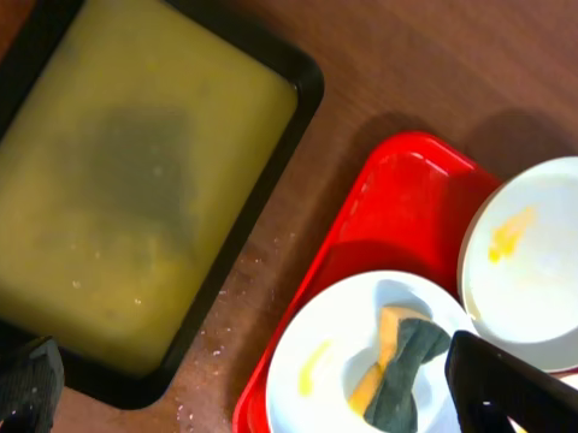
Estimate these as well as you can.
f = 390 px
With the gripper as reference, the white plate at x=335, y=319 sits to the right.
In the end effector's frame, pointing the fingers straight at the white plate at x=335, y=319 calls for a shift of 63 mm to the right and 143 mm down.
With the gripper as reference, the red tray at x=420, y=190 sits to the right.
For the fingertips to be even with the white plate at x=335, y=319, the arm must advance 179 mm.
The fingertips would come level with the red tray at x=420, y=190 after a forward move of 241 mm.
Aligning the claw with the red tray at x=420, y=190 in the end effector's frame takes 140 mm to the right and 55 mm down.
